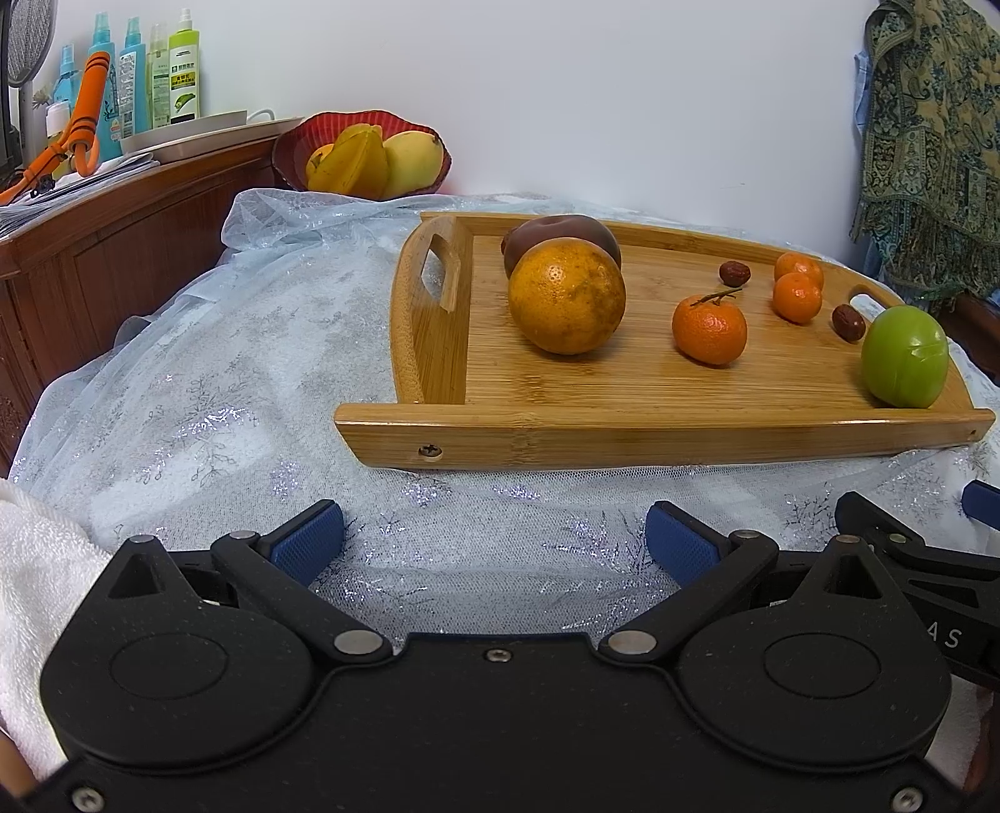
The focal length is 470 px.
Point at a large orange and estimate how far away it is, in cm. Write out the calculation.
Location: (567, 286)
Endpoints: (508, 296), (625, 296)
Size in pixels = 625 - 508 = 117 px
Actual size ≈ 5.2 cm
Distance = focal length × actual size / size in pixels = 470 × 5.2 / 117 = 20.9 cm
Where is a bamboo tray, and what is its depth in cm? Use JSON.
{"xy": [494, 371], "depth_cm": 20.9}
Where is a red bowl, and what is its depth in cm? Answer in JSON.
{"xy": [293, 147], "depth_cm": 47.9}
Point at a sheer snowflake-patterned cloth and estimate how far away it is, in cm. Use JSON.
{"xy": [199, 430], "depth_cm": 18.4}
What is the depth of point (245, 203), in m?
0.360
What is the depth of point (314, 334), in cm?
24.3
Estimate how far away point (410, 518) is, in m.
0.152
